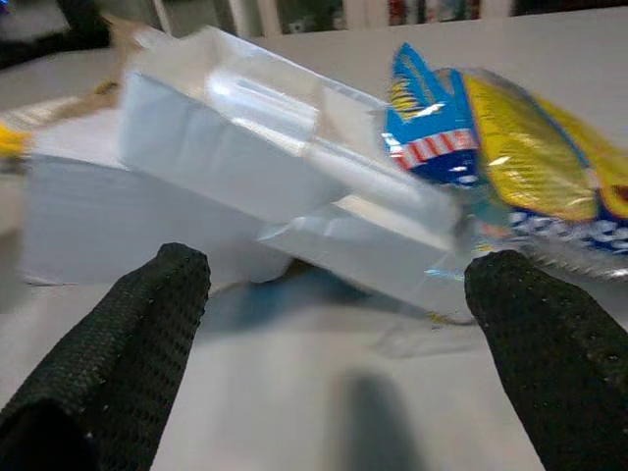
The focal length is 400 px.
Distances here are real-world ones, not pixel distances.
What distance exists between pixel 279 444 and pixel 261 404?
0.02 metres

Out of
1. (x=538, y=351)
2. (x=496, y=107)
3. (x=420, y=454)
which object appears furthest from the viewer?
(x=496, y=107)

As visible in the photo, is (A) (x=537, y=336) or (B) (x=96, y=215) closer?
(A) (x=537, y=336)

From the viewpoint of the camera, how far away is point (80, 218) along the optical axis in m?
0.12

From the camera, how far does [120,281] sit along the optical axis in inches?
2.97

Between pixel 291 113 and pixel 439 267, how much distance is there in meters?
0.07

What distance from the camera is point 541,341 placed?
7.0 cm

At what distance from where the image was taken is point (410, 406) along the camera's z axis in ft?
0.42

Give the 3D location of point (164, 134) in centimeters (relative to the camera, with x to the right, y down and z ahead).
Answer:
(-4.2, -2.7, 11.1)

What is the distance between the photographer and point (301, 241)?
0.13 metres

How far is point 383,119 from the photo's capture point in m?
0.16

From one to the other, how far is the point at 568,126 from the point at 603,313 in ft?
0.45

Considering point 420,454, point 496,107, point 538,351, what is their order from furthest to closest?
point 496,107 → point 420,454 → point 538,351

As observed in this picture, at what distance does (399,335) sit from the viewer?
151 mm

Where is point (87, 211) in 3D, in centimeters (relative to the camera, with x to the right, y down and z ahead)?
(-7.0, -0.6, 12.3)

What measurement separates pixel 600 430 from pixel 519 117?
134mm

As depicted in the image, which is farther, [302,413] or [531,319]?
[302,413]

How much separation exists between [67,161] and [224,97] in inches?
1.92

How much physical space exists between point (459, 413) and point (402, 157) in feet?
0.29

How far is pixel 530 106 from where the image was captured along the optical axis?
0.18 metres

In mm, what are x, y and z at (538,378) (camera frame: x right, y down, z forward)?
(40, 26, 70)

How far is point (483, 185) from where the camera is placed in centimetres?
13.3

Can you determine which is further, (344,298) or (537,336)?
(344,298)
